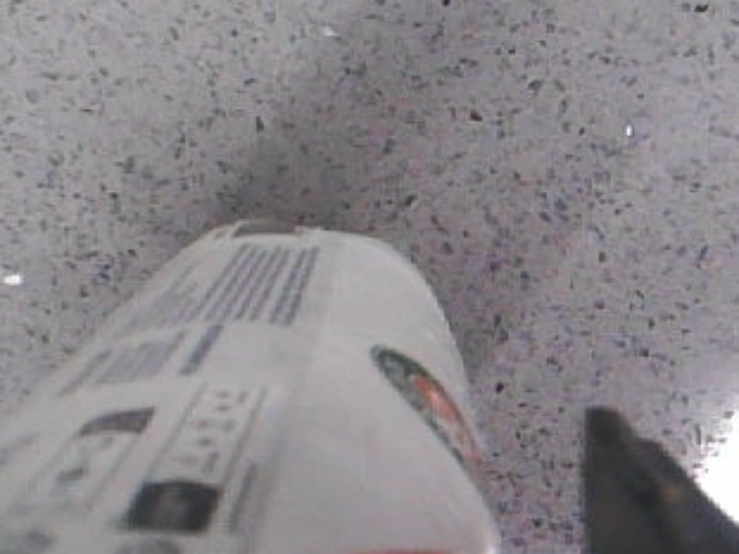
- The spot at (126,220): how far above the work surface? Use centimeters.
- roughly 0.0 centimetres
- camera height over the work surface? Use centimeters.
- roughly 27.8 centimetres
